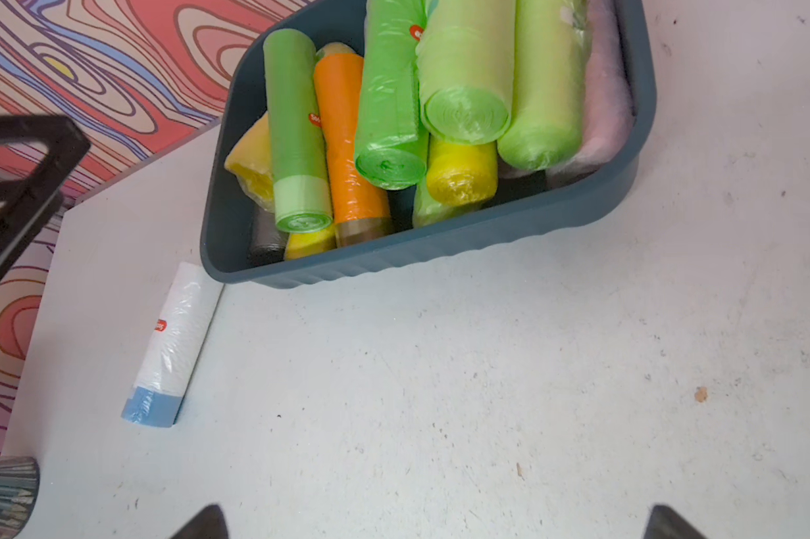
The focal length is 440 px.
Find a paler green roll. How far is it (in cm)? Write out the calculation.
Location: (300, 171)
Edge pixels: (271, 132), (320, 129)
Size in pixels = sqrt((320 - 271)^2 + (132 - 129)^2) = 49 px
Actual size ≈ 3.7 cm
Depth = focal length * actual size / size in pixels = 440 * 3.7 / 49 = 33.2 cm
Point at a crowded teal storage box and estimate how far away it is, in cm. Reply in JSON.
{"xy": [528, 209], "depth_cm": 24.3}
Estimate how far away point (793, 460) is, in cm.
21.6
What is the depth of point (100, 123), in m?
0.60
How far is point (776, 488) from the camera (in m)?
0.22
